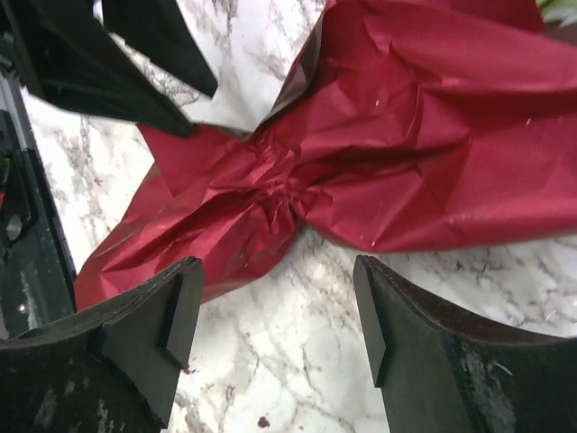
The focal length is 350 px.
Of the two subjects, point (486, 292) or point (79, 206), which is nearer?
point (486, 292)

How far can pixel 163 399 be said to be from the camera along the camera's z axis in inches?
4.10

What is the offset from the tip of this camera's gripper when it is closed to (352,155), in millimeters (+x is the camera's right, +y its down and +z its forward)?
(38, -53, 35)

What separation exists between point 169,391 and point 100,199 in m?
0.317

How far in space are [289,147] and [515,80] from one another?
110 millimetres

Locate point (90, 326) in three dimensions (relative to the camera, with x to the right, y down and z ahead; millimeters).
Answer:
(-44, 23, 76)

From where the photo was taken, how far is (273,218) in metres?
0.212

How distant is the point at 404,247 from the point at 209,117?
213mm

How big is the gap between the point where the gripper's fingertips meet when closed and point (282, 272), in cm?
10.8

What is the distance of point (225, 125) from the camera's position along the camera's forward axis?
0.978 ft

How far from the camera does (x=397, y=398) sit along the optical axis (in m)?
0.093

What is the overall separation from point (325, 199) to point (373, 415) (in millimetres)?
136

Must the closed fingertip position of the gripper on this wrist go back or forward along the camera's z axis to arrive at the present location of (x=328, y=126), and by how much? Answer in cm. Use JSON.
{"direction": "forward", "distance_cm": 4.0}

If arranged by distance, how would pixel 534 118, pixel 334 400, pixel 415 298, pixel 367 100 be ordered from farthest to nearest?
1. pixel 334 400
2. pixel 367 100
3. pixel 534 118
4. pixel 415 298

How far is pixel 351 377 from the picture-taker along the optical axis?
22.3 centimetres

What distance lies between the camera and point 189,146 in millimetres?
225

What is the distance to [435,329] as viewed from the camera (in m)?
0.071

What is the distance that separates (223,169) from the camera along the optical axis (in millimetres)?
219

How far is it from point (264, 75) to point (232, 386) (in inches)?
9.61

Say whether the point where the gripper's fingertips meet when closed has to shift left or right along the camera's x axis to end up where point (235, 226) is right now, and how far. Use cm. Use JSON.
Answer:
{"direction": "left", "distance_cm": 2.7}

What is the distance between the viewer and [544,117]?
0.135 m

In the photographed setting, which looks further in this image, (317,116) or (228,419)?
(228,419)

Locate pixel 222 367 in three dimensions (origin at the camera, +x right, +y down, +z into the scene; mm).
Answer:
(-53, 114, 271)

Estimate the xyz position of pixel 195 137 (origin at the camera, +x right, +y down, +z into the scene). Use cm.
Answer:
(-6.1, -5.2, 22.3)

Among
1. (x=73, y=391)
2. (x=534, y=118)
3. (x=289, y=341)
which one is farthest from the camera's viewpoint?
(x=289, y=341)

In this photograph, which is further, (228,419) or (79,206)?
(79,206)

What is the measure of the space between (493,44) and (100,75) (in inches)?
7.12
